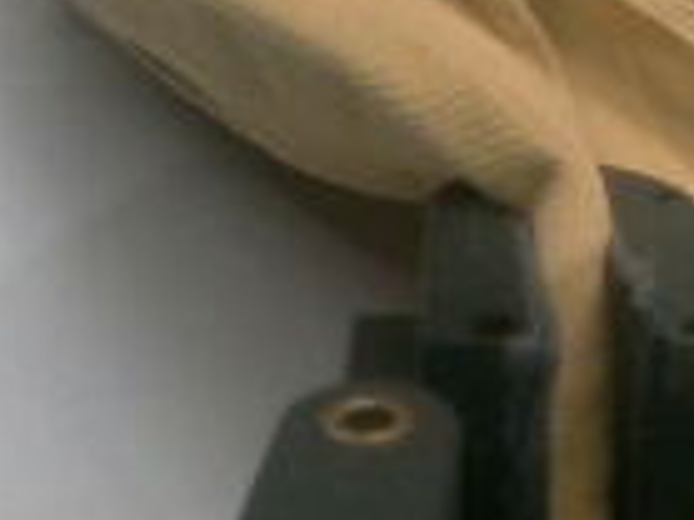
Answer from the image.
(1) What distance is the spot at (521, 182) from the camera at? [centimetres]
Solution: 10.9 cm
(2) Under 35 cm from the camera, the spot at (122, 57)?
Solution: yes
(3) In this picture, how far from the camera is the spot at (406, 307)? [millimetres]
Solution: 201 mm
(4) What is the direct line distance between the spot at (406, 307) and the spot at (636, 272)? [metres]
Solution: 0.107 m
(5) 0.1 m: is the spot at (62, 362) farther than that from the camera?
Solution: yes
